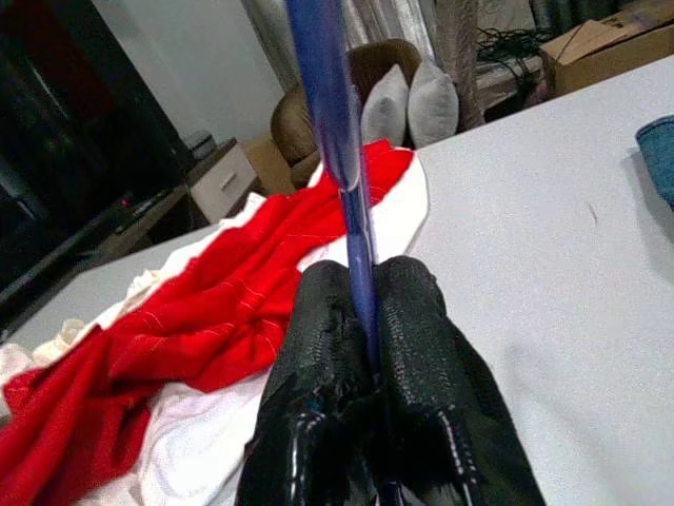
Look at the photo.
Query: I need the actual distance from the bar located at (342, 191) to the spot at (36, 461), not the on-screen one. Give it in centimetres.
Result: Close to 31.6 centimetres.
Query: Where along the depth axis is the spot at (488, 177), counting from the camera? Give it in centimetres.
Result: Estimated at 45.5 centimetres.
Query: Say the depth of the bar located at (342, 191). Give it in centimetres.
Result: The bar located at (342, 191) sits about 6.8 centimetres away.
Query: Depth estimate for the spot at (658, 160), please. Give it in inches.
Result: 12.4 inches.
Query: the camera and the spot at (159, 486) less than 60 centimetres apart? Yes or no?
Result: yes
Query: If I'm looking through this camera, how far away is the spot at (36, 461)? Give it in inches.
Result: Approximately 10.7 inches.
